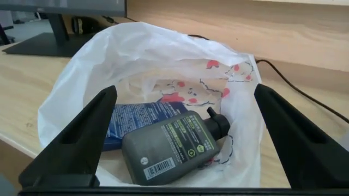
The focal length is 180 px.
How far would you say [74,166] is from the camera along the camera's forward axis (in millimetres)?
67

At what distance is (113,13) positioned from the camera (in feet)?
1.610

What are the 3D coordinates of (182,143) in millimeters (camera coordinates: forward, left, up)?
(201, -9, -48)

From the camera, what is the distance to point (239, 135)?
8.82 inches

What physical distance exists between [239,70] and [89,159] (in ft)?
0.997

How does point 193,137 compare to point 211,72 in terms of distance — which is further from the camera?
point 211,72

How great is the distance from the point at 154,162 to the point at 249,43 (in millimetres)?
478

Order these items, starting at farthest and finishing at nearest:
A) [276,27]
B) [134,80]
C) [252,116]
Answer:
[276,27] → [134,80] → [252,116]

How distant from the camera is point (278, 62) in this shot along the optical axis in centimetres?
50.5

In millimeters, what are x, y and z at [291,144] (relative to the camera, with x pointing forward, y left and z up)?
(84, -55, -21)

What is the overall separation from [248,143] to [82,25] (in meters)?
0.709

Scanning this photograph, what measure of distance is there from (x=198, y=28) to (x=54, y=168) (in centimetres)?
56.6

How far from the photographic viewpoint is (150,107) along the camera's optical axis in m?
0.277

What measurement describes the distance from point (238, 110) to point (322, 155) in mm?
187

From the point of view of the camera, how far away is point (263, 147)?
257 mm

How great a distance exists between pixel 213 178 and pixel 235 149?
0.047 metres

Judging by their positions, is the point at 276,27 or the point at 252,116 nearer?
the point at 252,116

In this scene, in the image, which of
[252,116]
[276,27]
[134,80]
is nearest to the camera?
[252,116]

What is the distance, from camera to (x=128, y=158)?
0.614 feet

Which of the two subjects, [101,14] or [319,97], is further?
[101,14]

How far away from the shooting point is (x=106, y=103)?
0.099 metres

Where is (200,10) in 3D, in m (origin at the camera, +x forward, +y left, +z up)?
(0.526, -0.078, 0.266)

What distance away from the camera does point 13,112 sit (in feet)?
1.028
